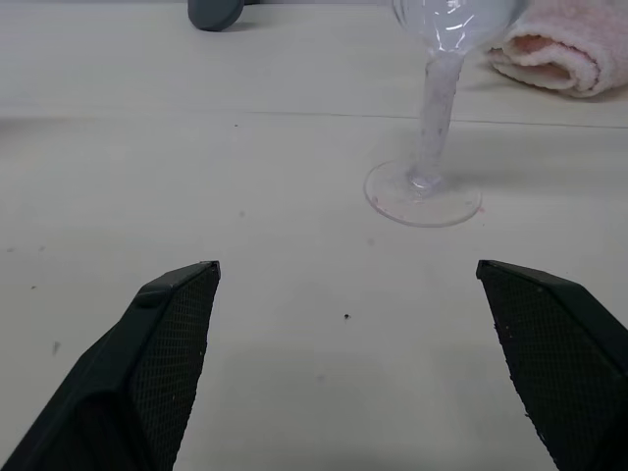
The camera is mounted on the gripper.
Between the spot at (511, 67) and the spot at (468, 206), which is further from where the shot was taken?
The spot at (511, 67)

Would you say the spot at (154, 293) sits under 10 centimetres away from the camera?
Yes

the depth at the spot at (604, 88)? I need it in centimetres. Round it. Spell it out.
Thirty-two centimetres

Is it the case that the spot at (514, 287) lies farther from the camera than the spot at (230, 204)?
No

